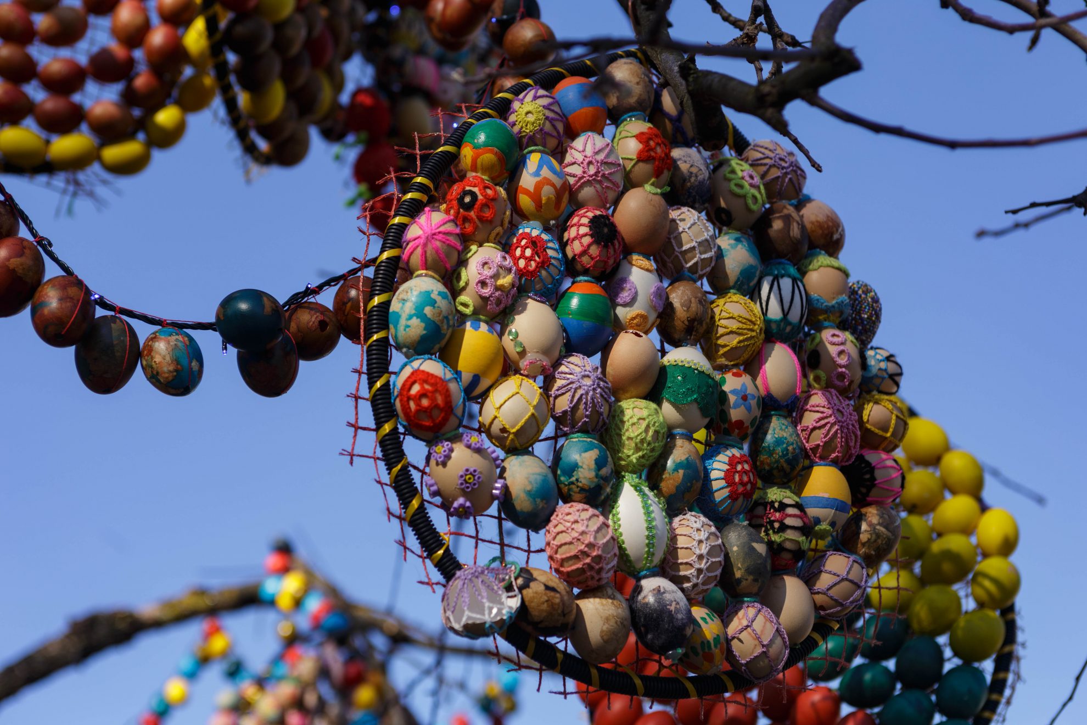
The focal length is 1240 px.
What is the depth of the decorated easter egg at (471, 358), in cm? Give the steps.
Edges: (456, 325), (495, 381)
Real size ≈ 19.4 cm
Apparent size = √((495 - 456)² + (381 - 325)²) = 68 px
Distance from the camera = focal length × real size / apparent size = 1240 × 19.4 / 68 = 353.8 cm
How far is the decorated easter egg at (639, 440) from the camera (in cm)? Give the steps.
Edges: (634, 398), (634, 474)
Real size ≈ 22.7 cm
Apparent size = 474 - 398 = 76 px
Distance from the camera = focal length × real size / apparent size = 1240 × 22.7 / 76 = 370.4 cm
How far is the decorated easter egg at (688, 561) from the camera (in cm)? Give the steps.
Edges: (692, 511), (692, 600)
Real size ≈ 26.2 cm
Apparent size = 600 - 511 = 89 px
Distance from the camera = focal length × real size / apparent size = 1240 × 26.2 / 89 = 365.0 cm
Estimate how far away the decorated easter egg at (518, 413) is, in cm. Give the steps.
Edges: (514, 375), (514, 451)
Real size ≈ 21.7 cm
Apparent size = 451 - 375 = 76 px
Distance from the camera = focal length × real size / apparent size = 1240 × 21.7 / 76 = 354.1 cm
